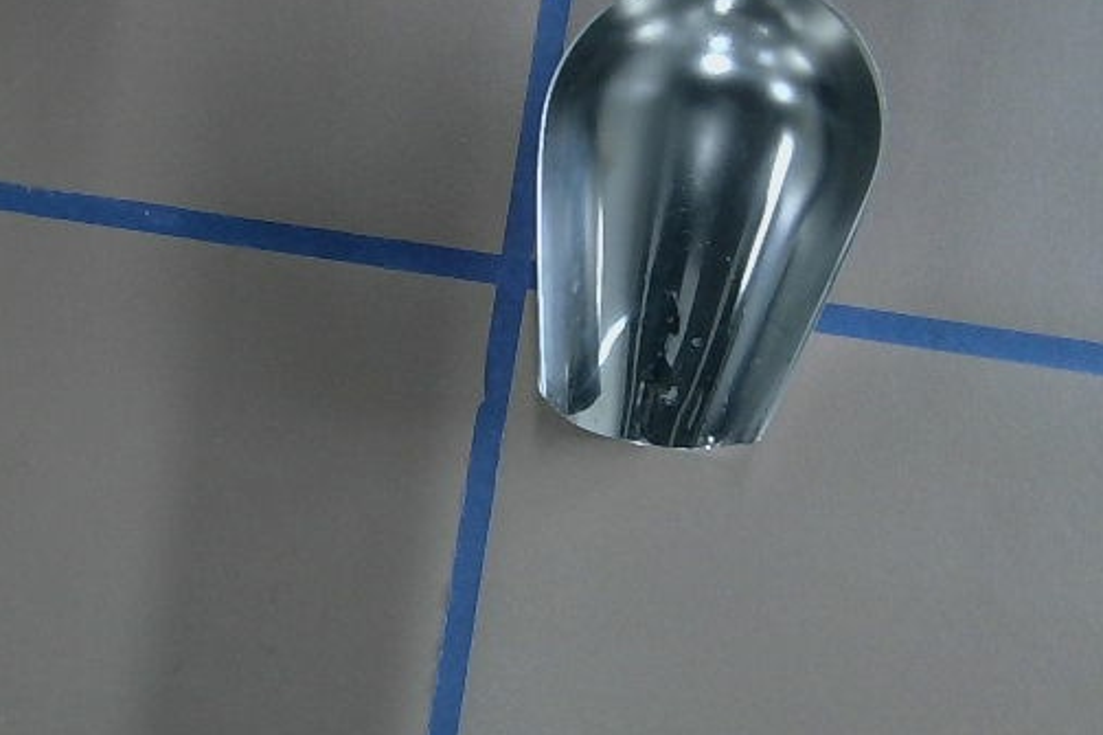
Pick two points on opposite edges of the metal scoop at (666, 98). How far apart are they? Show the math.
True size ≈ 9.3 cm
Edge pixels: (550, 91), (880, 111)
Size in the image = √((880 − 550)² + (111 − 91)²) = 331 px
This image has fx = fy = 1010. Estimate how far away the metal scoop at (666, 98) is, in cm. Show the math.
Depth = focal length × true size ÷ size in the image = 1010 × 9.3 ÷ 331 = 28.4 cm
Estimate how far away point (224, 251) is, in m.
0.345
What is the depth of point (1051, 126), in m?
0.322
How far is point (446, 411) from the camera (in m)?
0.338
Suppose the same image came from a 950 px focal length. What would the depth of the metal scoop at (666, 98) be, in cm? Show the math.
Depth = focal length × true size ÷ size in the image = 950 × 9.3 ÷ 331 = 26.7 cm
